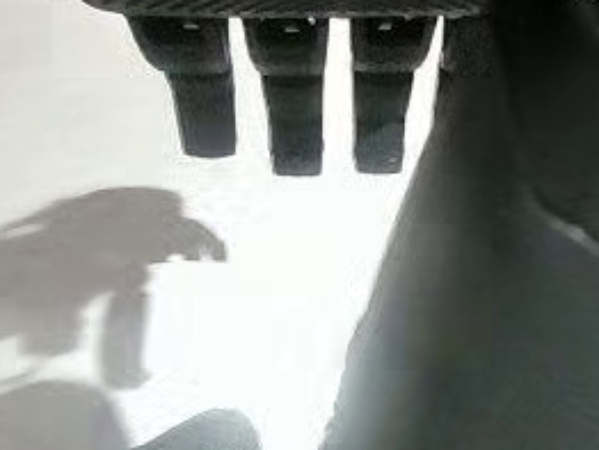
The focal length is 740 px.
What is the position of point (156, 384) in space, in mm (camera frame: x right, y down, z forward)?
(-110, 124, 606)

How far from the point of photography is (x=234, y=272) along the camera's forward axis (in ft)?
2.074

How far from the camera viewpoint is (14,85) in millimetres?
619

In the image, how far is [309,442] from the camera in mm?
622

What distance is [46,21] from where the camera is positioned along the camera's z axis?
0.632 metres

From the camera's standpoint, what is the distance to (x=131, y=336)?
60.7 centimetres

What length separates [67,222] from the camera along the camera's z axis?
0.610 metres

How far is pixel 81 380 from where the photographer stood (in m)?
0.595

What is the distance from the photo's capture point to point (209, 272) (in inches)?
24.73

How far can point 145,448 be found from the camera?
597mm
